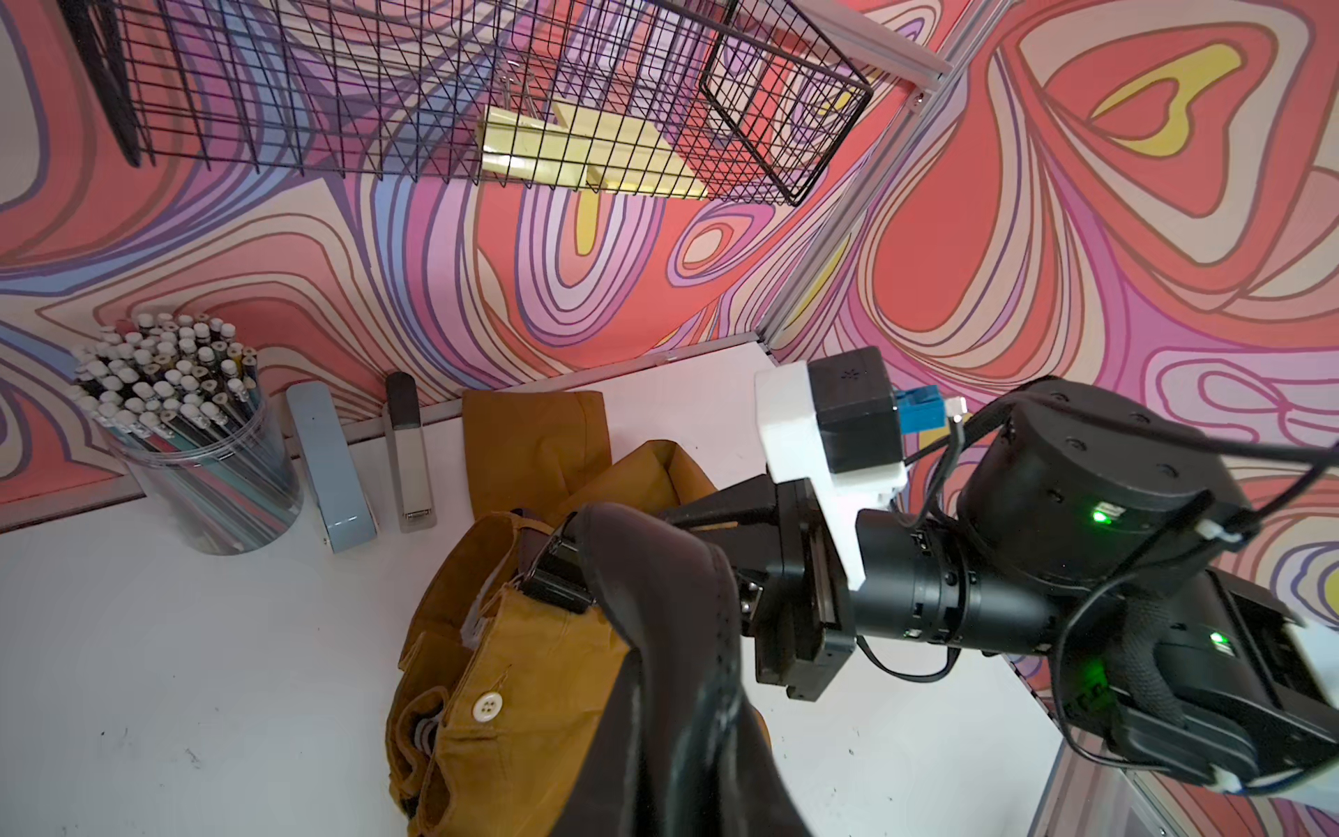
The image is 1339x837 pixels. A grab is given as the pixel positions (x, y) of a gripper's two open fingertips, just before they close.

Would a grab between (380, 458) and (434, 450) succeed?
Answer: Yes

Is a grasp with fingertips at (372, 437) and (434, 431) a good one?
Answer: Yes

